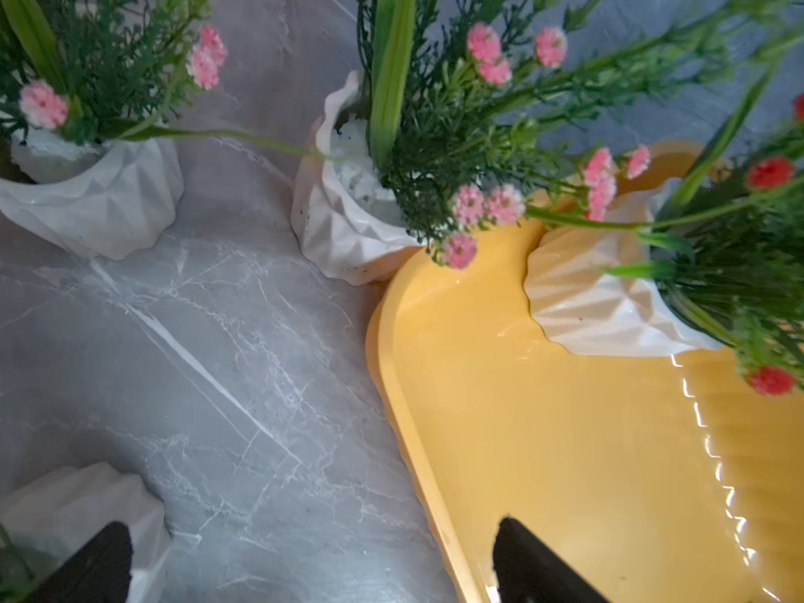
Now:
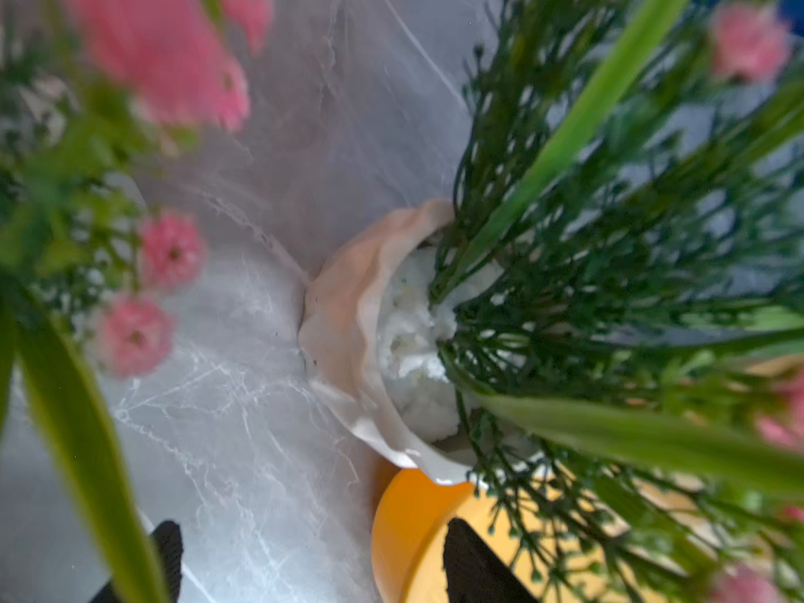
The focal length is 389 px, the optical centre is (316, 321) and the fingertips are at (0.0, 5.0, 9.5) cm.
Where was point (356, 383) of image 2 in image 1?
[325, 191]
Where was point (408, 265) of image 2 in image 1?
[351, 127]
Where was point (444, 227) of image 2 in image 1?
[361, 84]
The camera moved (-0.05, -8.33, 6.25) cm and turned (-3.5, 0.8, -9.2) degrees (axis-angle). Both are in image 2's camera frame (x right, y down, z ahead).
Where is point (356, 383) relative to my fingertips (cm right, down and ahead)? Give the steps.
Same point in image 1: (325, 191)
Lens distortion: small
Corrected for the turn = (325, 191) rotated by (3.5, -0.8, 9.2) degrees = (343, 167)
Disparity in y = 167 - 383 = -216 px
Pixels from centre = 167 - 321 = -154 px
Depth = (focal length * move down - pixels from centre * move ahead) / disparity = (389 * (-8.33) - (-154) * 6.25) / (-216) = (-3240.37 - (-962.5)) / (-216) = -2277.87 / (-216) = 10.5 cm
Right of the camera = (x - centre x) * depth / focal length = (356 - 316) * 10.5 / 389 = 1.1 cm
Down from the camera = (y - centre y) * depth / focal length = (383 - 321) * 10.5 / 389 = 1.7 cm
Offset = (right, down, depth) - fingertips = (1.1, 1.7, 10.5) - (0.0, 5.0, 9.5) = (1.1, -3.3, 1.0) cm
Between the fingers? no
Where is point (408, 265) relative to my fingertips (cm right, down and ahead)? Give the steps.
Same point in image 1: (351, 127)
Lens distortion: small, but non-square pixels can throw off triangulation
Estimated depth ≈ 12.4 cm
Right of the camera ≈ 3.0 cm
Down from the camera ≈ -1.6 cm
Offset = (right, down, depth) - fingertips = (3.0, -1.6, 12.4) - (0.0, 5.0, 9.5) = (3.0, -6.6, 2.9) cm
Between the fingers? no
